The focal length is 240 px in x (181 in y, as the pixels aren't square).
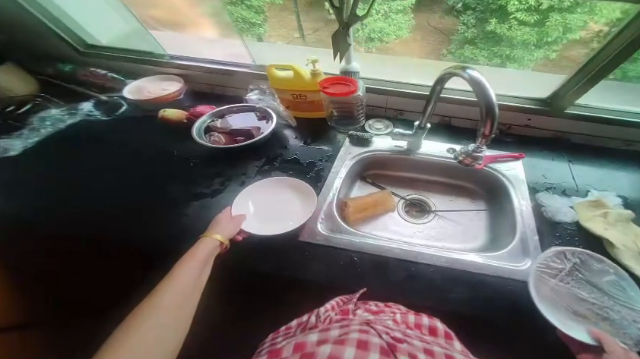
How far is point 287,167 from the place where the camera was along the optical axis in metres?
0.680

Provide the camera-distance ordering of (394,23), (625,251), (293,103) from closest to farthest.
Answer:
(625,251), (293,103), (394,23)

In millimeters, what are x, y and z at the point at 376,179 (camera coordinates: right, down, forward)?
(175, 1, 737)

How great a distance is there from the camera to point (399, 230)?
653 millimetres

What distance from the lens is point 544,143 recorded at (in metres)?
0.576

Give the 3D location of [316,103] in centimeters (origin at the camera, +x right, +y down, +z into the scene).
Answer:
(-1.2, -29.2, 68.6)

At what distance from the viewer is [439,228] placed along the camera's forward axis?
0.640 m

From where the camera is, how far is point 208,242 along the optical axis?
0.465 meters

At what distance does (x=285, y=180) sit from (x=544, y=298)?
550mm

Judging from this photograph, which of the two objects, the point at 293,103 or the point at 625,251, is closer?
the point at 625,251

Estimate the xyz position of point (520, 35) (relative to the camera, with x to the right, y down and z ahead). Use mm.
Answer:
(2829, -2709, 2562)

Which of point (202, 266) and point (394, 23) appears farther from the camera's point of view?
point (394, 23)

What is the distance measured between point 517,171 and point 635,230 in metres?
0.278

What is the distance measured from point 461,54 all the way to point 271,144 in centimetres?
455.5

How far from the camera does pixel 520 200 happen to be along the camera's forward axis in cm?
51.2

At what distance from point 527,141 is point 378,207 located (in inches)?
20.58

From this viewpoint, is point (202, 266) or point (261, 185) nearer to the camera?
point (202, 266)

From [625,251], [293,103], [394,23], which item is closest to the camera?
[625,251]

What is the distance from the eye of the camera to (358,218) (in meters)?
0.655

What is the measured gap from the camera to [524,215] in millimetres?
494

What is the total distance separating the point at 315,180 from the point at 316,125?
255 mm

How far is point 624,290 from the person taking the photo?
0.998 feet

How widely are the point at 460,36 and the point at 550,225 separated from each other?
4.540 metres
